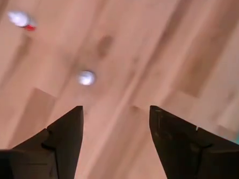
Is the white bottle at x=86, y=78 leftwards compared to the claw?
A) Yes
B) No
A
